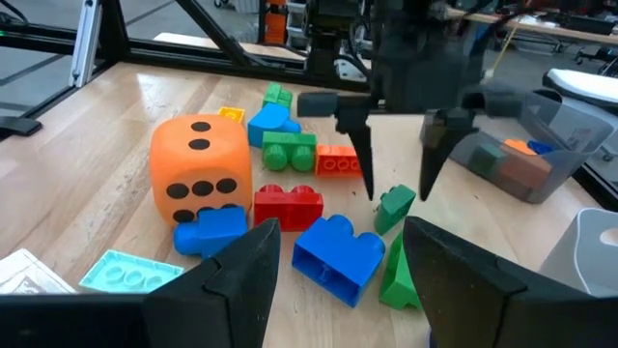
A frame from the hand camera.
the grey bin seen at (591,264) depth from viewpoint - 27.9 centimetres
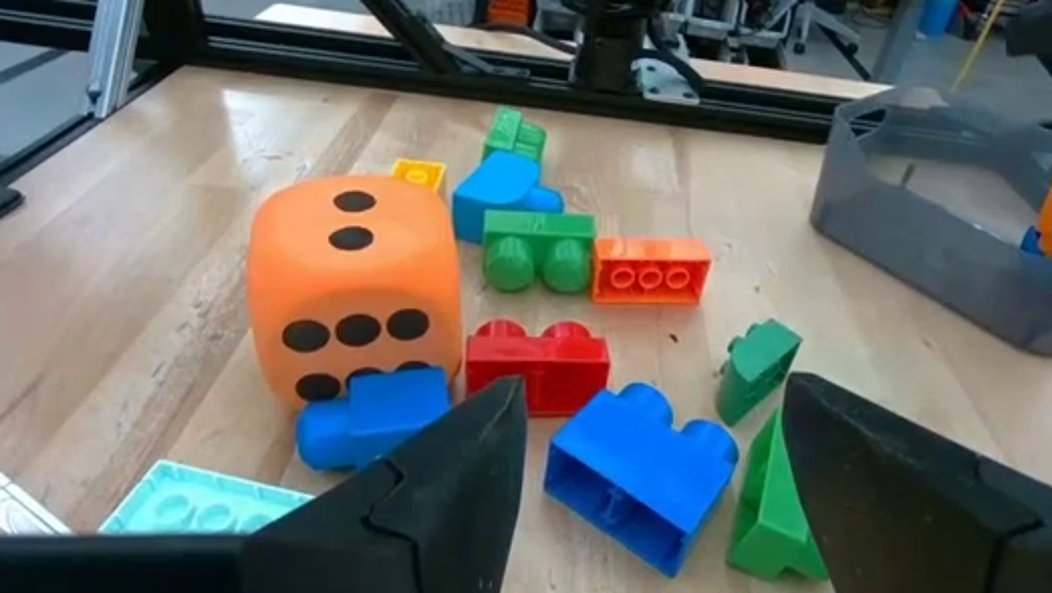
the orange die seen at (351,251) depth from viewpoint - 25.1 centimetres
